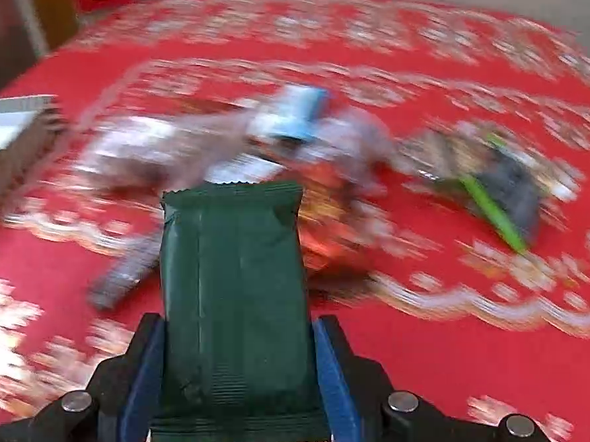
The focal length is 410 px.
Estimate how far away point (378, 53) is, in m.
0.414
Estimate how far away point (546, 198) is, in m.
0.235
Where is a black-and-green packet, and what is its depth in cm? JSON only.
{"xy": [502, 195], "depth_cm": 21.0}
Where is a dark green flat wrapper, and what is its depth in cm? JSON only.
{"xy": [234, 294], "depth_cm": 12.0}
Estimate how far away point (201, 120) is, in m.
0.275
